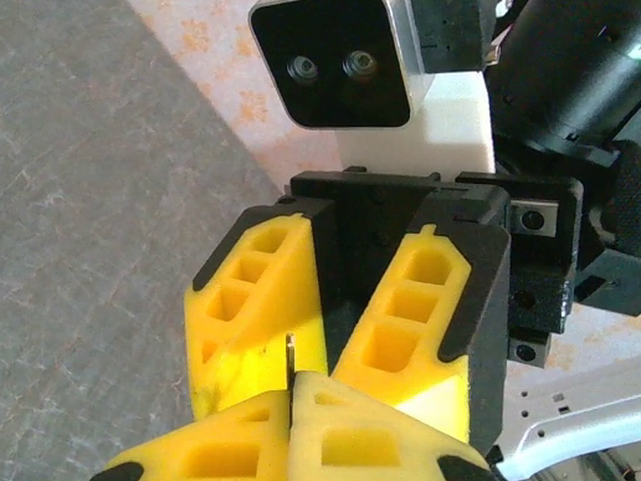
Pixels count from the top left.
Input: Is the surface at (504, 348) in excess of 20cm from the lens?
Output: no
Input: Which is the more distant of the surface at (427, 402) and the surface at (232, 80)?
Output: the surface at (232, 80)
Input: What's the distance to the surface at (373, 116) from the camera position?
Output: 13.8cm
